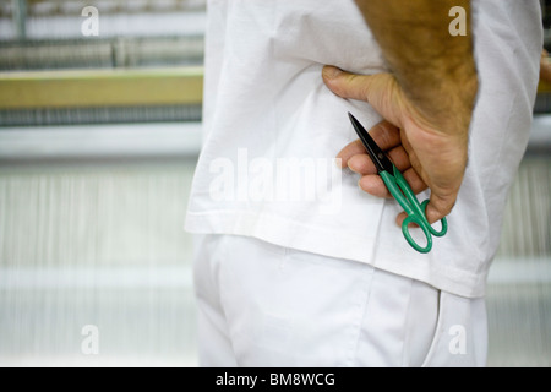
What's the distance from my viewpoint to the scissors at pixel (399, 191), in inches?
I'd say 36.9in.
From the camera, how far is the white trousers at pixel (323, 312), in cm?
It's 94.1cm away.
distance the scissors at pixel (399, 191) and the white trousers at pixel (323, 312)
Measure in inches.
About 6.4in.
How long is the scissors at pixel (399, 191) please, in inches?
Approximately 7.1in.
